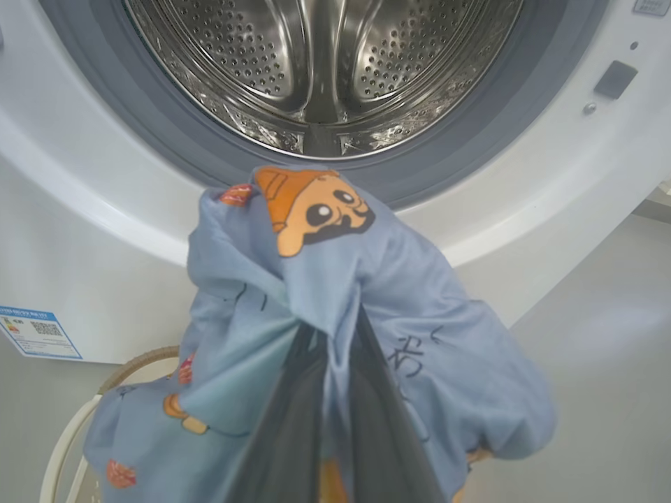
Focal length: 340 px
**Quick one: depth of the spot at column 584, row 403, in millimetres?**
599 mm.

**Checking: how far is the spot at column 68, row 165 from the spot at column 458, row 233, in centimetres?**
It comes to 32.9 cm.

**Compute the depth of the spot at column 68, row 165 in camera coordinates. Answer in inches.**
Approximately 9.8 in.

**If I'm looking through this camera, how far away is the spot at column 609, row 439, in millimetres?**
Maybe 558 mm.

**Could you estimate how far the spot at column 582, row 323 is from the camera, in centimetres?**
75.2 cm from the camera.

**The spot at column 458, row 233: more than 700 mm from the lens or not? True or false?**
False

